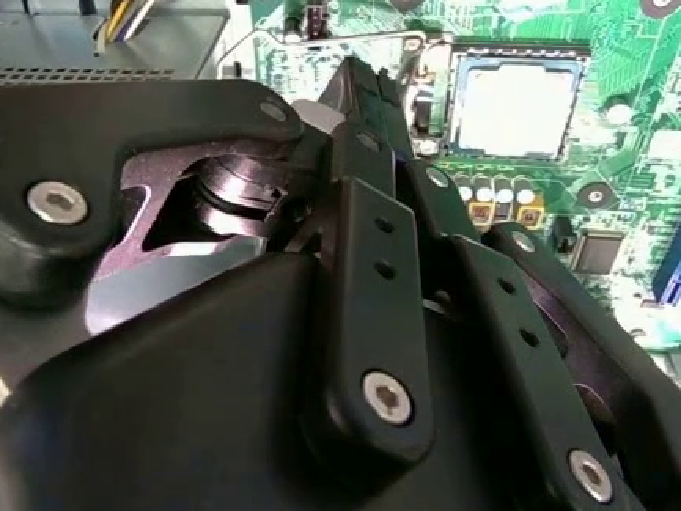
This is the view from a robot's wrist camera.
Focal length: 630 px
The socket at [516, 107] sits twenty-one centimetres from the camera.
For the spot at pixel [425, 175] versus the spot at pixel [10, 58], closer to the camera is the spot at pixel [425, 175].
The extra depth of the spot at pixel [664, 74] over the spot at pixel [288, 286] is eleven centimetres.
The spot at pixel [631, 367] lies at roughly eleven centimetres from the camera.
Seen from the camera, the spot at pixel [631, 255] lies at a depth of twenty-six centimetres.
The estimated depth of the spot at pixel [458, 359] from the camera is nine centimetres.
